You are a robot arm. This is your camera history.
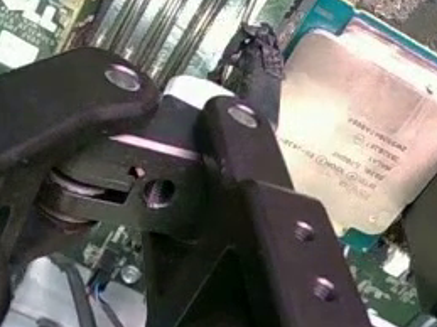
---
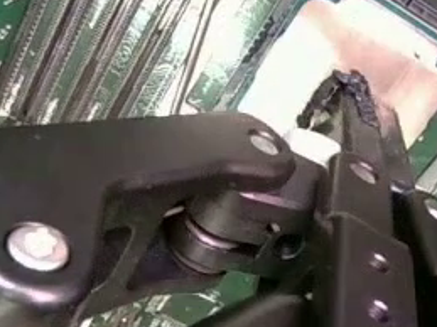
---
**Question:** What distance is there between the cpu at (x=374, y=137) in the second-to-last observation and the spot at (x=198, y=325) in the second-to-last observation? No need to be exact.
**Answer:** about 8 centimeters

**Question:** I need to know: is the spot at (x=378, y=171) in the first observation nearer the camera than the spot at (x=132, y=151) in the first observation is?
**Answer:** no

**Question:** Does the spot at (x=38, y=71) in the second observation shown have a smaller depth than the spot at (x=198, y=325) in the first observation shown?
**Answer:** no

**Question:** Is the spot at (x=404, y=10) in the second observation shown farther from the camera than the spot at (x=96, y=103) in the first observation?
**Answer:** yes

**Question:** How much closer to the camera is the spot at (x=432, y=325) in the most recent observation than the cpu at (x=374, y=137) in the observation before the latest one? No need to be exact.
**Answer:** 5 centimeters

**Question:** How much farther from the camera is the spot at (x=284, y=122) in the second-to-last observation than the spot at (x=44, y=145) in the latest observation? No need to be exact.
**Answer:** 6 centimeters

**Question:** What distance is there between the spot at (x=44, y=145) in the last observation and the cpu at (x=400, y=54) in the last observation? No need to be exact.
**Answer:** about 10 centimeters

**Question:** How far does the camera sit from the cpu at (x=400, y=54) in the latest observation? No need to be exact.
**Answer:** about 16 centimeters

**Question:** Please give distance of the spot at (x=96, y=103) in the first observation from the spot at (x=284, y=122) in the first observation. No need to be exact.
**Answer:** about 6 centimeters

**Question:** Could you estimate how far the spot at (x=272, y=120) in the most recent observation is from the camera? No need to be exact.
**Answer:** about 17 centimeters

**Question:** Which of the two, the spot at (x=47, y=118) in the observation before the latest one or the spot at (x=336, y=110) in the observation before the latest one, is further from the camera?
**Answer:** the spot at (x=336, y=110) in the observation before the latest one

